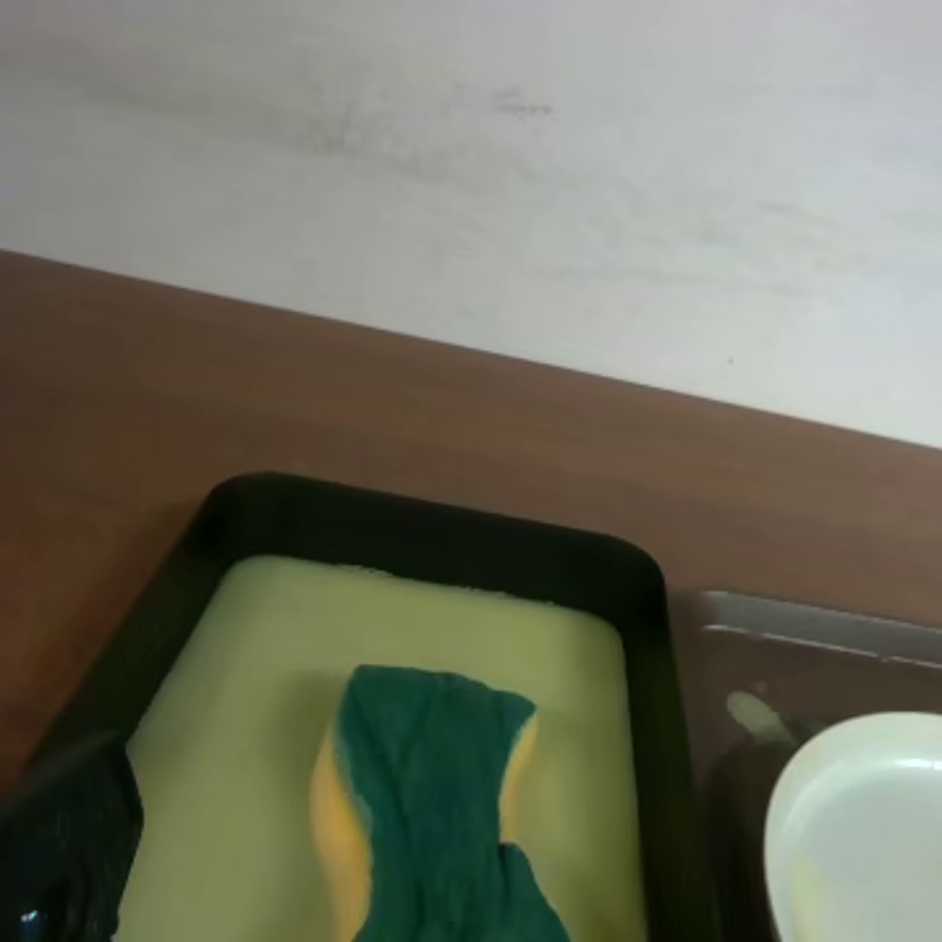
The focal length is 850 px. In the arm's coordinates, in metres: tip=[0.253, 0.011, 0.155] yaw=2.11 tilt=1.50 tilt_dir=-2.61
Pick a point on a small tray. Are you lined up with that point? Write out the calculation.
Small tray: pixel (802, 665)
Spot straight below the gripper: below the image
Error right in the image: about 0.151 m
Error up in the image: about 0.230 m
Image right, in the arm's axes = (cos(yaw), sin(yaw)) = (cos(2.11), sin(2.11)) = (-0.513, 0.858)
Image up, in the arm's axes = (-sin(yaw), cos(yaw)) = (-0.858, -0.513)
Move = error right * image right + error up * image up = 0.151 * (-0.513, 0.858) + 0.230 * (-0.858, -0.513) = (-0.275, 0.012) m
Goal = tip + move = (0.253, 0.011) + (-0.275, 0.012) = (-0.022, 0.023) m
Length of the move = sqrt((-0.275)^2 + 0.012^2) = 0.275 m
Lined up (within 0.02 m)? 0.275 >= 0.02, so no
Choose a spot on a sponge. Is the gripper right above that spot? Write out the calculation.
Sponge: pixel (430, 744)
Spot straight below the gripper: below the image
Error right in the image: about -0.012 m
Error up in the image: about 0.122 m
Image right, in the arm's axes = (cos(yaw), sin(yaw)) = (cos(2.11), sin(2.11)) = (-0.513, 0.858)
Image up, in the arm's axes = (-sin(yaw), cos(yaw)) = (-0.858, -0.513)
Move = error right * image right + error up * image up = -0.012 * (-0.513, 0.858) + 0.122 * (-0.858, -0.513) = (-0.099, -0.073) m
Goal = tip + move = (0.253, 0.011) + (-0.099, -0.073) = (0.154, -0.062) m
Length of the move = sqrt((-0.099)^2 + (-0.073)^2) = 0.123 m
Lined up (within 0.02 m)? 0.123 >= 0.02, so no
